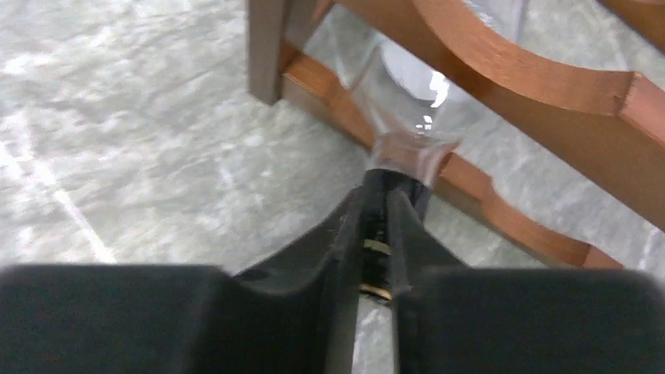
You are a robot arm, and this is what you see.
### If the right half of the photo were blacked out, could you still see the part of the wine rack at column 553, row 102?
no

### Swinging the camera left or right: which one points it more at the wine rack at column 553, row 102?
right

